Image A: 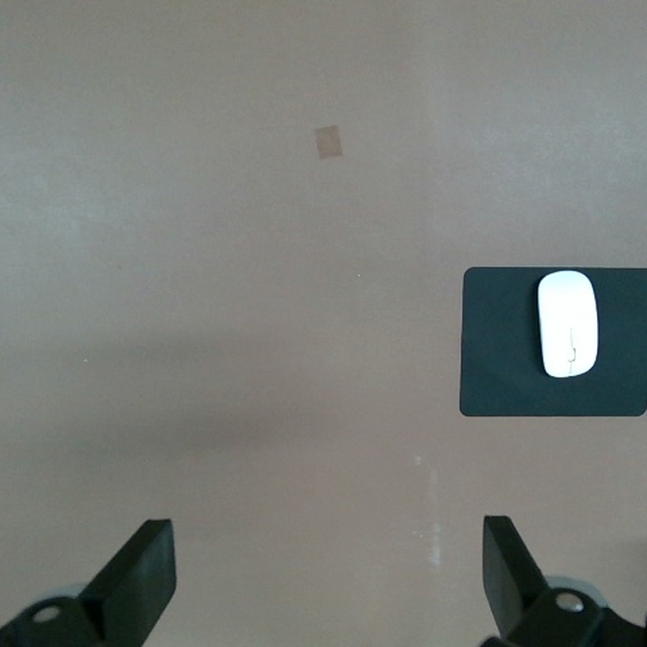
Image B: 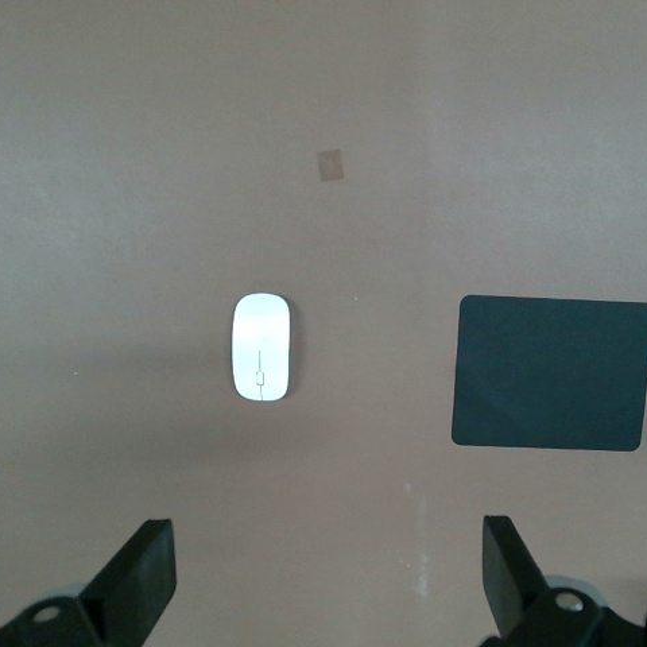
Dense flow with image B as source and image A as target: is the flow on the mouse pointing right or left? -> right
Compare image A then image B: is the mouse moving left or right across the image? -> left
